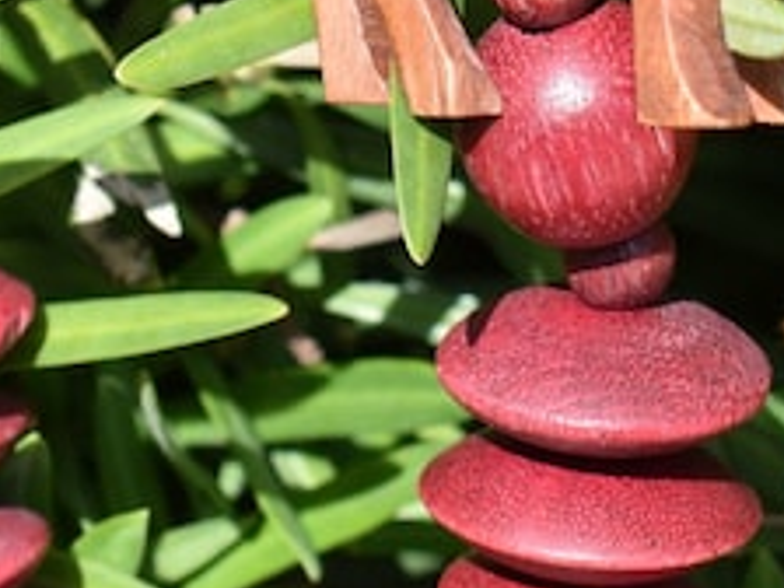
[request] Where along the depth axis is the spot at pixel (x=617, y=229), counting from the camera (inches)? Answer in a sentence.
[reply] Seen from the camera, the spot at pixel (x=617, y=229) lies at a depth of 12.4 in.
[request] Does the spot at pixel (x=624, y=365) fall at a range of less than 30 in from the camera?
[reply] Yes
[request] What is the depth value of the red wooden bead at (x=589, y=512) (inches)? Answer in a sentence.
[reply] From the look of it, the red wooden bead at (x=589, y=512) is 12.5 in from the camera.
